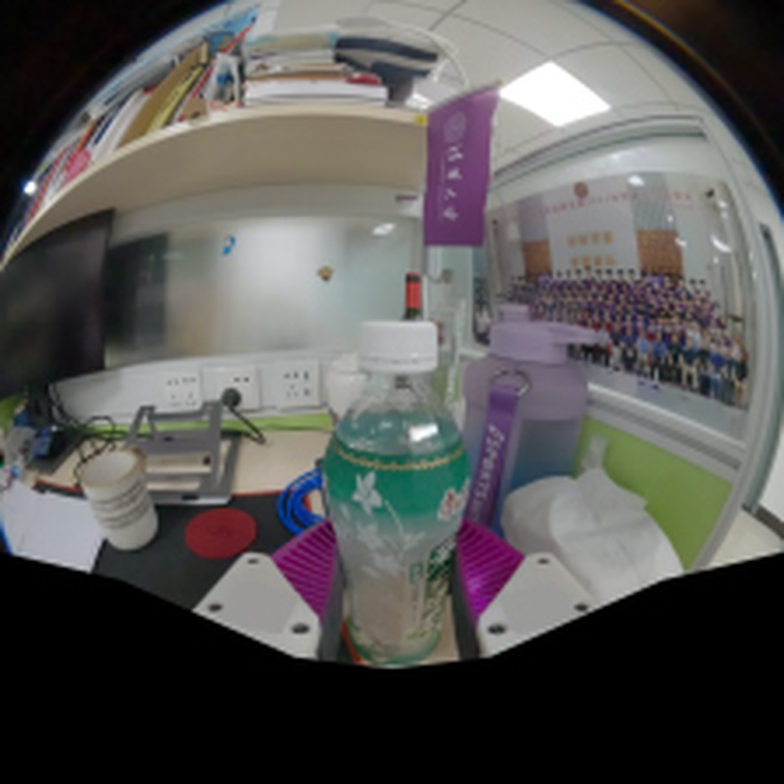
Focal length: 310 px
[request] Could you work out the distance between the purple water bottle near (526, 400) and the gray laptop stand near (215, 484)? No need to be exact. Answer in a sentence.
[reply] From the purple water bottle near (526, 400) to the gray laptop stand near (215, 484) it is 37 cm.
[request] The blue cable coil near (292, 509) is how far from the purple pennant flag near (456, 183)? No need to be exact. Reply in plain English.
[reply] Straight-line distance, the purple pennant flag near (456, 183) to the blue cable coil near (292, 509): 39 cm.
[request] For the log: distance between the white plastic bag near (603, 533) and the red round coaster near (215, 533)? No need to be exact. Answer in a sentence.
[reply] The actual distance between the white plastic bag near (603, 533) and the red round coaster near (215, 533) is close to 35 cm.
